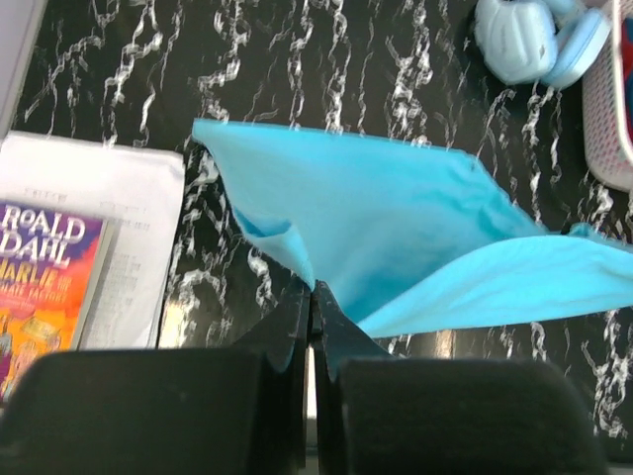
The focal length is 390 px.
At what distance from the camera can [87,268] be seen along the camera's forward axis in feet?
1.354

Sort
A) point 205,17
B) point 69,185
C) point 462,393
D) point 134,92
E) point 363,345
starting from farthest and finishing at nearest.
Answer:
point 205,17, point 134,92, point 69,185, point 363,345, point 462,393

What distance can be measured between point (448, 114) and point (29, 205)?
1.835 ft

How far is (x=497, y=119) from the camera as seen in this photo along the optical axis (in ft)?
1.948

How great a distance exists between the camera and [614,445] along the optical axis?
29 millimetres

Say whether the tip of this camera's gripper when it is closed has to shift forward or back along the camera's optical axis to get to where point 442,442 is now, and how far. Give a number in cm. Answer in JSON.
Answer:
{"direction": "back", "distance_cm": 11.2}

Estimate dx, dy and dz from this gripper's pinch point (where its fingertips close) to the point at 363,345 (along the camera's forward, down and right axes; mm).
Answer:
(-62, 4, 12)

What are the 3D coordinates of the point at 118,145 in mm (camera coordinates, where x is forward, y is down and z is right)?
(477, -119, -249)

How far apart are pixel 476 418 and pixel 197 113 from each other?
53.8 cm

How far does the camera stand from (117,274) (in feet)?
1.478

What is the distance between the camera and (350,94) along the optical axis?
0.554 m

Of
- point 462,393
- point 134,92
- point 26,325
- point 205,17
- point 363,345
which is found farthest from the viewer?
point 205,17

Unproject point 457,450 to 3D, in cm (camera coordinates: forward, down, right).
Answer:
(3.4, 1.9, 1.2)

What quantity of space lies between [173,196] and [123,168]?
7.0 centimetres

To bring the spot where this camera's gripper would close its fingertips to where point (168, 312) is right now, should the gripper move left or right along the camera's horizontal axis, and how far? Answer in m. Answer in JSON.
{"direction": "left", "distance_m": 0.176}

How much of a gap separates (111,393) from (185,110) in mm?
532

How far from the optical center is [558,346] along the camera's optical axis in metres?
0.543

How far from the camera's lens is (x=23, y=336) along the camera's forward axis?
1.294ft

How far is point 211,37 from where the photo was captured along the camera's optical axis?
530 mm

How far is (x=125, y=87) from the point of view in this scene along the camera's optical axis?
19.51 inches

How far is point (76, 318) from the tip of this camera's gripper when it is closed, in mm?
366

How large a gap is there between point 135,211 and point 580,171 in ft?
2.154

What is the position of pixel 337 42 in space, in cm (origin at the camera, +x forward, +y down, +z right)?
(56.6, -29.4, 2.9)

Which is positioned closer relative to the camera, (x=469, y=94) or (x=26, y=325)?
(x=26, y=325)

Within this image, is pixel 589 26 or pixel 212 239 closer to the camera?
pixel 212 239

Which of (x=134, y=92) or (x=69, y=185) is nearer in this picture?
(x=69, y=185)

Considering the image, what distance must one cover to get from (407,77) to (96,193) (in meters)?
0.459
